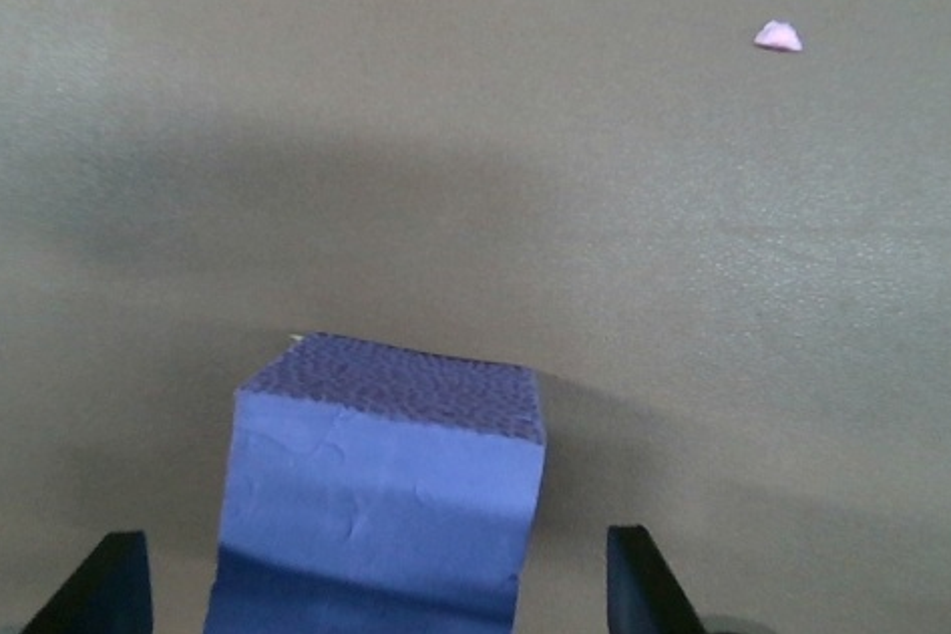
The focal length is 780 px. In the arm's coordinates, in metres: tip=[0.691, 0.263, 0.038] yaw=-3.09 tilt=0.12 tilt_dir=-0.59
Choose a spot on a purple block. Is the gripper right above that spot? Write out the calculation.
Purple block: pixel (383, 524)
Spot straight below the gripper: (379, 538)
Gap right in the picture: about 0.005 m
Gap up in the picture: about 0.012 m
Picture right, in the arm's axes = (cos(yaw), sin(yaw)) = (cos(-3.09), sin(-3.09)) = (-0.999, -0.052)
Picture up, in the arm's axes = (-sin(yaw), cos(yaw)) = (0.052, -0.999)
Move = gap right * picture right + gap up * picture up = 0.005 * (-0.999, -0.052) + 0.012 * (0.052, -0.999) = (-0.004, -0.012) m
Target = tip + move = (0.691, 0.263) + (-0.004, -0.012) = (0.687, 0.251) m
Length of the move = sqrt((-0.004)^2 + (-0.012)^2) = 0.013 m
Lined up (within 0.02 m)? 0.013 < 0.02, so yes
